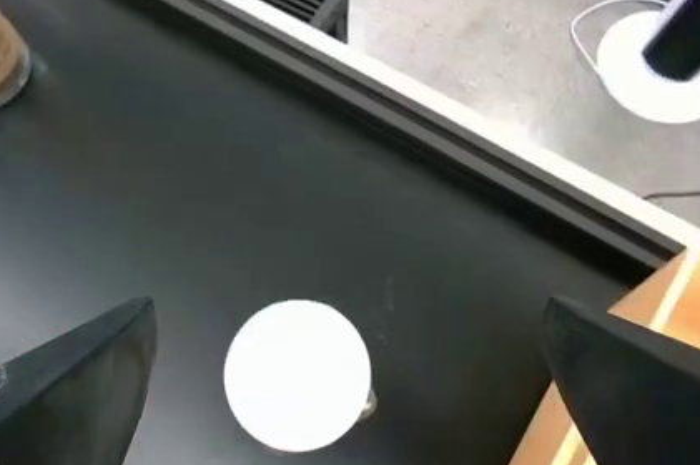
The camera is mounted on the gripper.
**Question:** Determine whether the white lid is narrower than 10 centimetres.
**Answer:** yes

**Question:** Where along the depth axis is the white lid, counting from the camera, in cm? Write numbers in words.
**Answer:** seventeen centimetres

